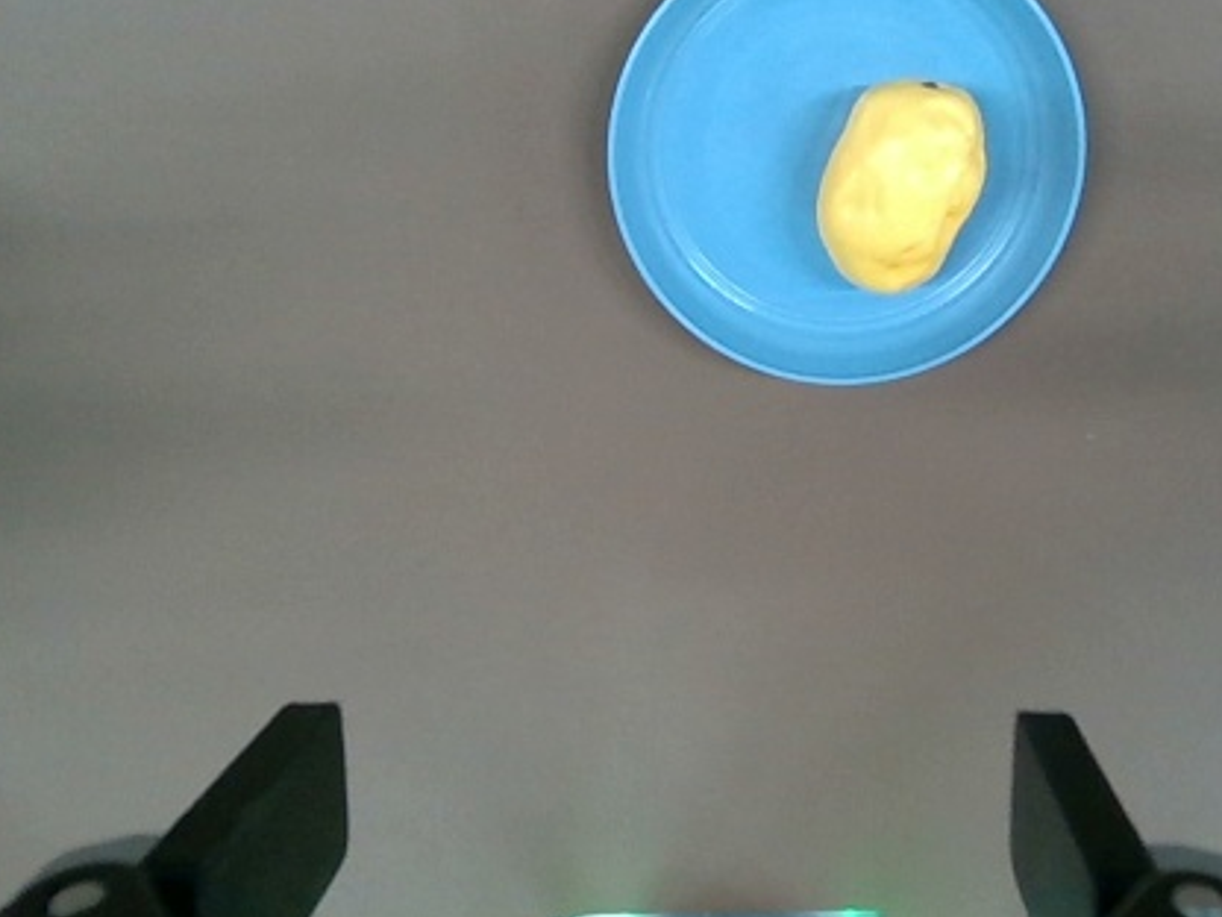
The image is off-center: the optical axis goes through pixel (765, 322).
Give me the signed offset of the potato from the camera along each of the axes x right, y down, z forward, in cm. [5.3, -5.3, 44.5]
